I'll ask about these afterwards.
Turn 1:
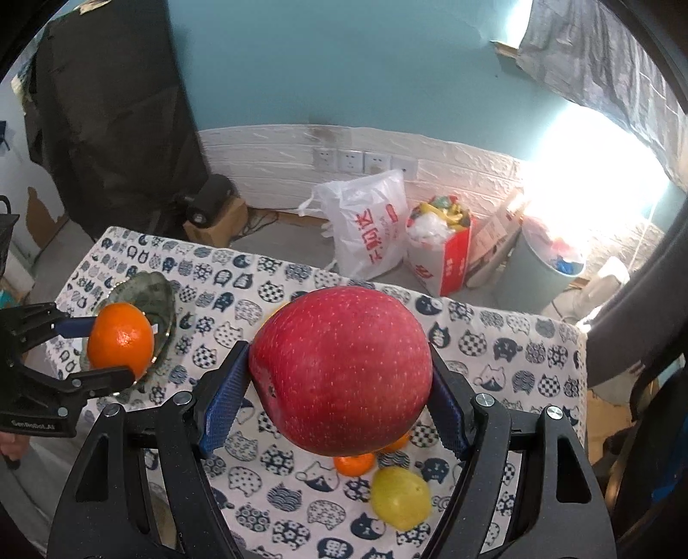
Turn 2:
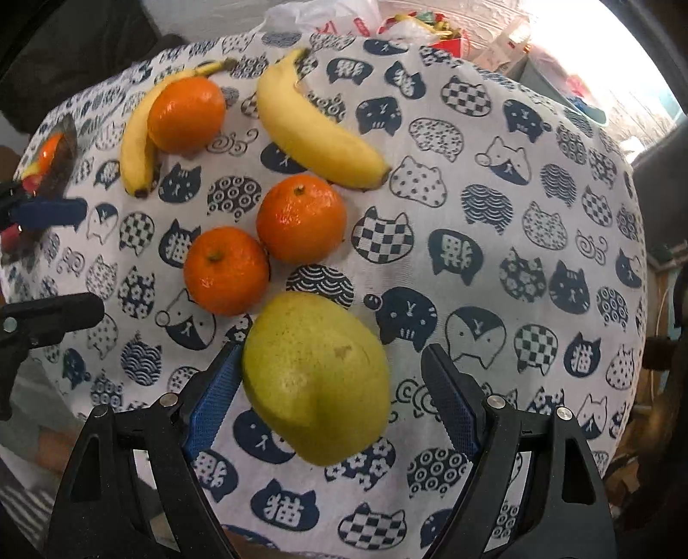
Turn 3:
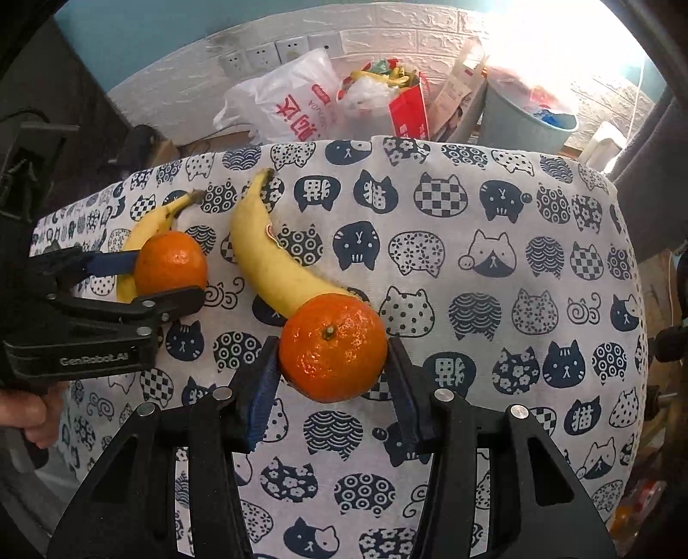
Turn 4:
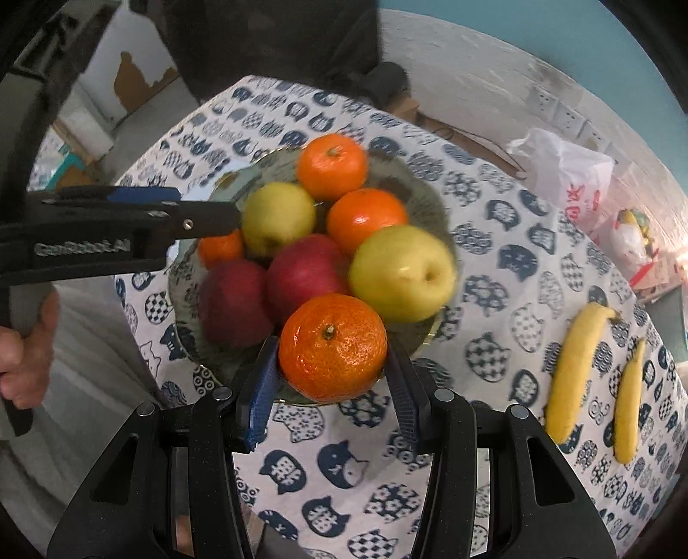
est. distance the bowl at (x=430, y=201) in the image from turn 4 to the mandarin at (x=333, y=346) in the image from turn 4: 6 in
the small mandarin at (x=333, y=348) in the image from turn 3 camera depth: 4 in
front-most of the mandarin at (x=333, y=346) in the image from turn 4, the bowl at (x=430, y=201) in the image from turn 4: the mandarin
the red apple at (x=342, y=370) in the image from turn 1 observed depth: 3 in
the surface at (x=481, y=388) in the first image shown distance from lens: 12 in
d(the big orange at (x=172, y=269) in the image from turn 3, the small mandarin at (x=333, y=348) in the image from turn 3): 5 in
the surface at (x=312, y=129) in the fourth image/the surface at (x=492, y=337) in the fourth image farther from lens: the surface at (x=312, y=129) in the fourth image
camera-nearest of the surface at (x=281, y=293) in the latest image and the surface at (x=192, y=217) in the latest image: the surface at (x=192, y=217) in the latest image
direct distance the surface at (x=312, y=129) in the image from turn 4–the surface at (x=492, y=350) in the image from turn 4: 13 in
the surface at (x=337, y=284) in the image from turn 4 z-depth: 7 in
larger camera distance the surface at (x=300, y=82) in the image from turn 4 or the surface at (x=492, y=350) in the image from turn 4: the surface at (x=300, y=82) in the image from turn 4
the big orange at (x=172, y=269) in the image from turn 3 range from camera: 6 in
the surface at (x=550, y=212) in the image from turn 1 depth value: 22 in
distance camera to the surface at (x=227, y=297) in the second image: 5 in
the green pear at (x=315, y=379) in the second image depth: 3 in
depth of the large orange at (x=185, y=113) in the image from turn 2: 5 in
